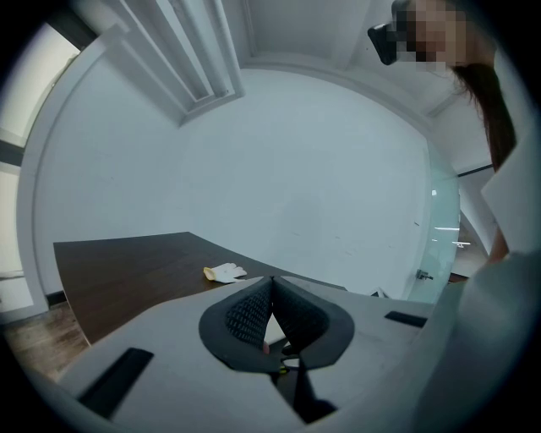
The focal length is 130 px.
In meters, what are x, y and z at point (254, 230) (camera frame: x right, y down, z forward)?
(-0.118, 0.101, 0.876)

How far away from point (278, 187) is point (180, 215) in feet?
2.662

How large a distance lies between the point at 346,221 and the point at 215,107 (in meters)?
1.534

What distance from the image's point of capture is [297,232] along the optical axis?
861mm

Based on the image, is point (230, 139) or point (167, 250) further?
point (230, 139)

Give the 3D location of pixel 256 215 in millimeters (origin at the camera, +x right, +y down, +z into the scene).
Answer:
(-100, -4, 880)

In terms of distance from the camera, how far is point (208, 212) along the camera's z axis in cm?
90.0

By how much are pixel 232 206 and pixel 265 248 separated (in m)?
0.376

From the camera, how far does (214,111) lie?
0.954m

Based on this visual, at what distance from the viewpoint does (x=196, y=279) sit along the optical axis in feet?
1.338

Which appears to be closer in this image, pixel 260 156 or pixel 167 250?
pixel 167 250

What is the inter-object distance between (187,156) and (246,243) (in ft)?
2.956

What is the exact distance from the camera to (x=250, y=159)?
905 mm

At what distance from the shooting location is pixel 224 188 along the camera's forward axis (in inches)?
35.56

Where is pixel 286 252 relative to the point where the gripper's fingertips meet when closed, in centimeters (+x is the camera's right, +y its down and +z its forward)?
(9.7, 20.0, 74.9)

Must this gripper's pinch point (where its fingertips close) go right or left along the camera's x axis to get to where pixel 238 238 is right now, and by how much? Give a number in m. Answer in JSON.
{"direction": "left", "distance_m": 0.235}

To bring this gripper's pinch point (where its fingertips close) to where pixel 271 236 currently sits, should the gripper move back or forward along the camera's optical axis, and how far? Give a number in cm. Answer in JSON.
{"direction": "forward", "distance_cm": 75.8}

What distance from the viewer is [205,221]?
2.943 feet

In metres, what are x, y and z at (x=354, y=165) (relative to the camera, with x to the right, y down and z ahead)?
(0.662, -0.401, 0.868)

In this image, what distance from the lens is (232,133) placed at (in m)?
0.927

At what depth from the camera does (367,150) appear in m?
0.869

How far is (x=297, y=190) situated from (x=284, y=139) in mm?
421

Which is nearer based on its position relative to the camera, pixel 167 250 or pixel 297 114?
pixel 167 250

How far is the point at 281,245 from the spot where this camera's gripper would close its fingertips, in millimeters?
771

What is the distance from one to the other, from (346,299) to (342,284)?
1043mm
